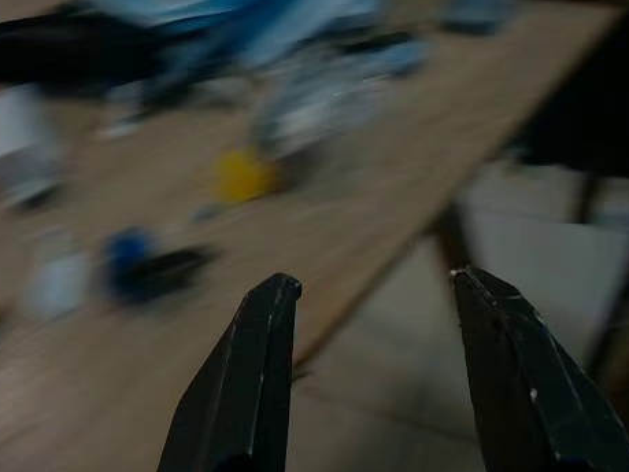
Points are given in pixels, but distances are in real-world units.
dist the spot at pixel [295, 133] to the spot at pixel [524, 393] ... 11.6 inches
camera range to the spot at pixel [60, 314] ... 11.4 inches
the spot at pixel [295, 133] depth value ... 14.0 inches
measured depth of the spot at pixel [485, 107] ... 14.5 inches
